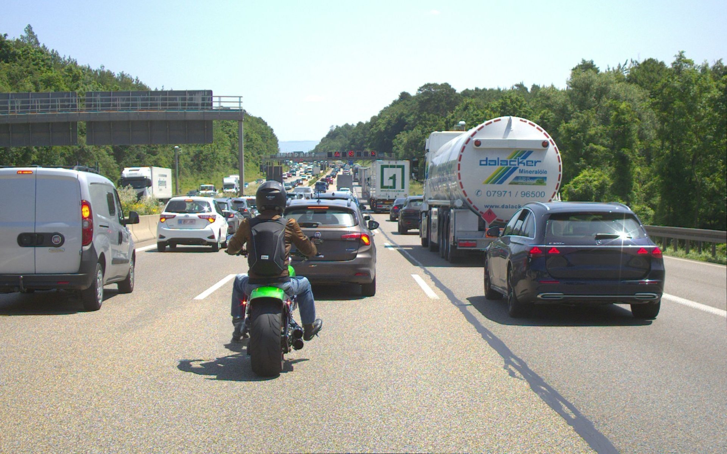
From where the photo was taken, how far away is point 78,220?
53.4 feet

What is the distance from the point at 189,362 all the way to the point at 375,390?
2327mm

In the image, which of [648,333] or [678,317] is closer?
[648,333]

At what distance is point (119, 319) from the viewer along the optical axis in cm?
1599

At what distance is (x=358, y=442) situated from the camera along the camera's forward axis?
8132 millimetres

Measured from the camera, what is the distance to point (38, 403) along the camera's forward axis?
31.3 ft

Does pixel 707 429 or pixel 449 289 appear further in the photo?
pixel 449 289

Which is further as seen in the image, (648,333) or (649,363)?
(648,333)

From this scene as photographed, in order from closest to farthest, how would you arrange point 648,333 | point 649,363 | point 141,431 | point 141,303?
point 141,431 < point 649,363 < point 648,333 < point 141,303

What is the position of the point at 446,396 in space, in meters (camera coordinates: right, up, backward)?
(0.67, -1.36, -10.18)

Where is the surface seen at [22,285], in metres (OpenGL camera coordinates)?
(-4.21, -0.78, -16.13)

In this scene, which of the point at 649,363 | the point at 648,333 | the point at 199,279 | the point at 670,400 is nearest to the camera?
the point at 670,400

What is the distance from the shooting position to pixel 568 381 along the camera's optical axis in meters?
10.9

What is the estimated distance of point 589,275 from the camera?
1527cm

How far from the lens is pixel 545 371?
1165 centimetres

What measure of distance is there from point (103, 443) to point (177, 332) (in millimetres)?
6657

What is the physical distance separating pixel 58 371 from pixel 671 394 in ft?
17.2

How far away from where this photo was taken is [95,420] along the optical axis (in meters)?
8.91

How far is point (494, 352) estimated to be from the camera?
42.4ft

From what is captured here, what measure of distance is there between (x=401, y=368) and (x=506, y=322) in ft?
14.7

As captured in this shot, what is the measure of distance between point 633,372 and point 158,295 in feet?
32.7

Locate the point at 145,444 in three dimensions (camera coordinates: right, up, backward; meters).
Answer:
(-1.36, -1.39, -8.18)

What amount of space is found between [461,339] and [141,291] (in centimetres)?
751
